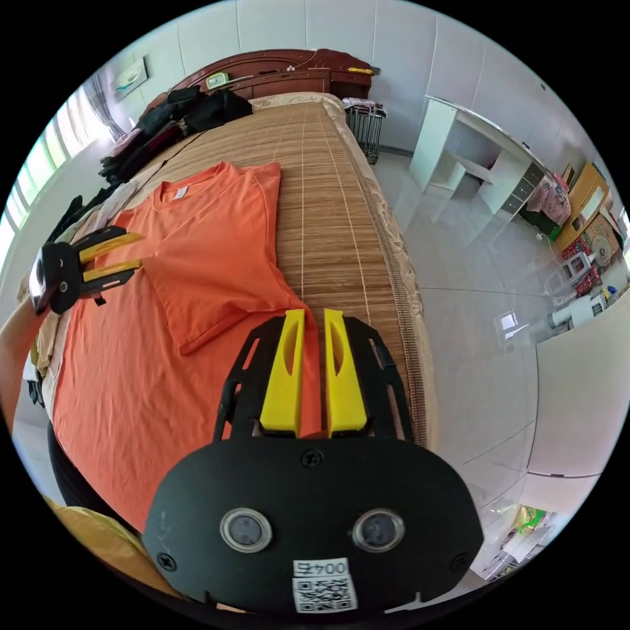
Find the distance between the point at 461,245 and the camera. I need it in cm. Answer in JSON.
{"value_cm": 98.3}
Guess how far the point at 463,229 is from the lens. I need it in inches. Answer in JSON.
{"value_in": 41.1}
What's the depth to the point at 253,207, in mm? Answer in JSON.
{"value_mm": 257}
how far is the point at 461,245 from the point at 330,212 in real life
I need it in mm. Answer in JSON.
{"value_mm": 1292}
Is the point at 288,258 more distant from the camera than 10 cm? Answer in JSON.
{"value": true}
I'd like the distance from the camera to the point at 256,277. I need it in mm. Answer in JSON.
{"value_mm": 197}
